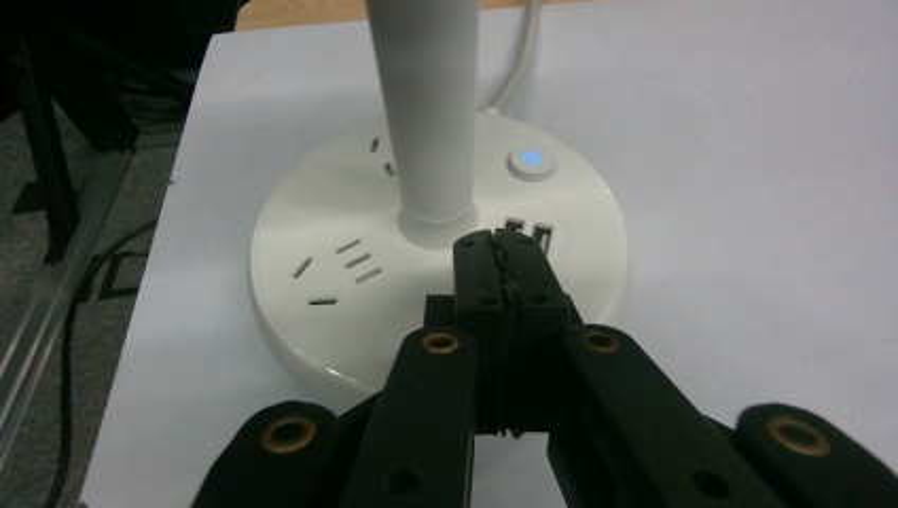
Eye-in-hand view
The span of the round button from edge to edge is 16 millimetres.
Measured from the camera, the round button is 156 millimetres away.
